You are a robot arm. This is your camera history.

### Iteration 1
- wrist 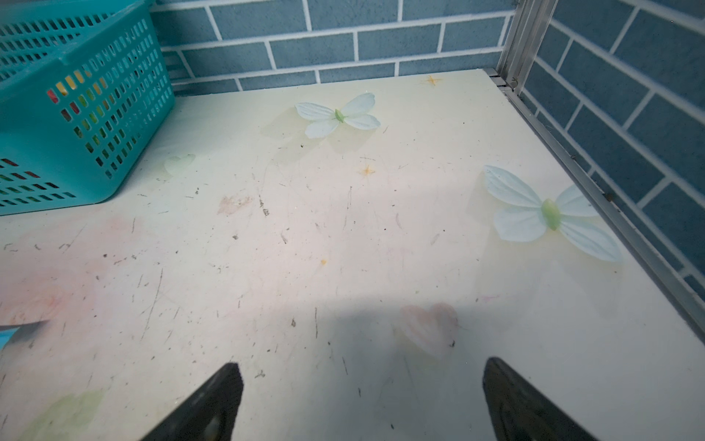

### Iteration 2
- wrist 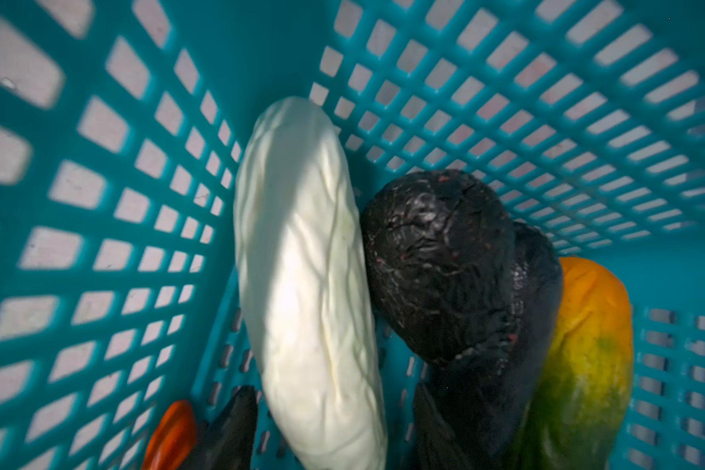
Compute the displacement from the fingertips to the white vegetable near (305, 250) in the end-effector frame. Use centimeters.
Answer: left: 0.6 cm, then up: 5.1 cm, then forward: 0.7 cm
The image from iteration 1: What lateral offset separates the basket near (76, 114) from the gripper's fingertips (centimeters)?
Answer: left: 22.7 cm
